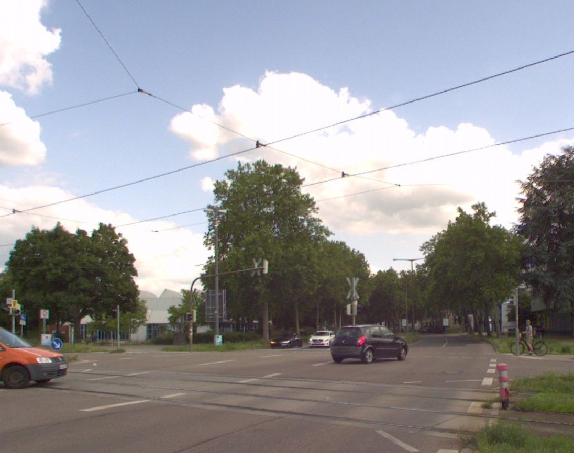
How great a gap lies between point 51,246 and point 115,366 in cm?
3352

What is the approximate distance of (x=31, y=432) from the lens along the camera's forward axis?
7.49 meters

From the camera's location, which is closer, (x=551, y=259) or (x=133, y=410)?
(x=133, y=410)

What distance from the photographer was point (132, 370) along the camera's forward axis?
65.2 ft

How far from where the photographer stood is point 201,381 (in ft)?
48.6

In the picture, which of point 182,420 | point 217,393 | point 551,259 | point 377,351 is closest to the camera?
point 182,420

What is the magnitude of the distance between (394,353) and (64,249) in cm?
4304

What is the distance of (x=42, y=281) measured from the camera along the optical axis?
52751 millimetres

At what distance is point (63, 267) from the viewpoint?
51.9 meters

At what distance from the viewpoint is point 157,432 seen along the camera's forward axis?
7.08m

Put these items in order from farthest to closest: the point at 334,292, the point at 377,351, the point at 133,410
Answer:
the point at 334,292
the point at 377,351
the point at 133,410

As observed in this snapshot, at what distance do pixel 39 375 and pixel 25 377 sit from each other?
333 millimetres

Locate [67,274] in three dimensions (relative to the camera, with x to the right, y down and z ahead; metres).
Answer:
(-20.86, 4.88, 52.12)

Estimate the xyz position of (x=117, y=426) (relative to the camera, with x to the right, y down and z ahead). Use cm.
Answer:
(-256, 302, 774)

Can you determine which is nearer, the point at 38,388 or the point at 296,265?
the point at 38,388

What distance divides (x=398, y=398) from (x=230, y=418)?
3.80 m

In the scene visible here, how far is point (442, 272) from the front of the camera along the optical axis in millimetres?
57097

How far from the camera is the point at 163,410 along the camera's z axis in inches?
360

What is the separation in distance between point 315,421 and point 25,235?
175ft

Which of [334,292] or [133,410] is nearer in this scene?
[133,410]

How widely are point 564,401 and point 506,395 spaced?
1.32 m

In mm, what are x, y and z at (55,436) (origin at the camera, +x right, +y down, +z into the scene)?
(-3164, 2874, 7073)

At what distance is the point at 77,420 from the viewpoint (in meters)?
8.41
